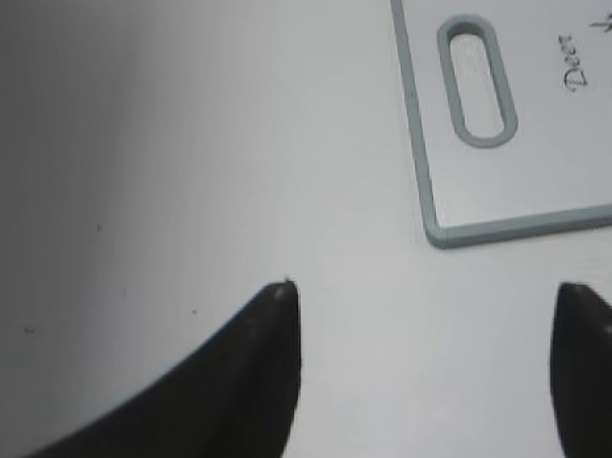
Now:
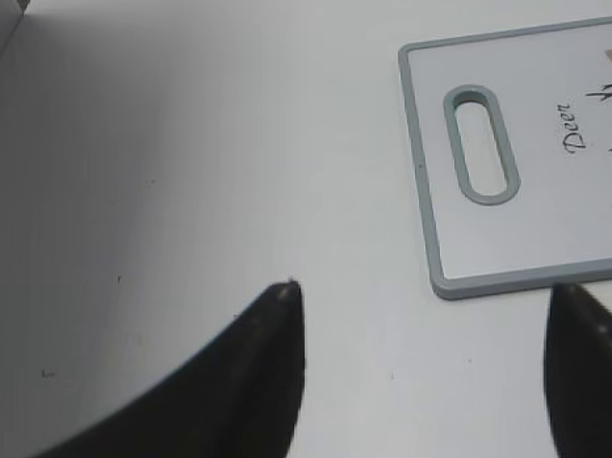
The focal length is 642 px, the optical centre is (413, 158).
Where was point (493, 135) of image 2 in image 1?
[489, 71]
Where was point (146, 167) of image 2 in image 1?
[122, 107]
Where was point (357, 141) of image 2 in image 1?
[346, 78]
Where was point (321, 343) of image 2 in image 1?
[312, 293]
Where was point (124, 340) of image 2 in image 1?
[109, 292]
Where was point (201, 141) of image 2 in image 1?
[179, 78]
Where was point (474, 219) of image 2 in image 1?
[470, 163]
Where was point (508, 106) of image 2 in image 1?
[506, 39]
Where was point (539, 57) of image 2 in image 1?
out of view
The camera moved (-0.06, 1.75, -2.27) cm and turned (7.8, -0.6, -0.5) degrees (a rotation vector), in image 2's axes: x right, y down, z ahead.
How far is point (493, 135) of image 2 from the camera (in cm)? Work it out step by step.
Match in image 1: (489, 71)
Lens distortion: small
Corrected for the turn = (489, 71) rotated by (-7.8, 0.6, 0.5) degrees = (495, 160)
Disparity in y = 160 - 135 = 25 px
Pixels from centre = 160 - 158 = 2 px
Depth = (focal length * move down - pixels from centre * move ahead) / disparity = (642 * 1.75 - 2 * (-2.27)) / 25 = (1123.5 - (-4.54)) / 25 = 1128.04 / 25 = 45.1 cm
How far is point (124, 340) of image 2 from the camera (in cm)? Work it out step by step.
Match in image 1: (109, 292)
Lens distortion: small
Corrected for the turn = (109, 292) rotated by (-7.8, 0.6, 0.5) degrees = (104, 383)
Disparity in y = 383 - 340 = 43 px
Pixels from centre = 383 - 158 = 225 px
Depth = (focal length * move down - pixels from centre * move ahead) / disparity = (642 * 1.75 - 225 * (-2.27)) / 43 = (1123.5 - (-510.75)) / 43 = 1634.25 / 43 = 38.0 cm
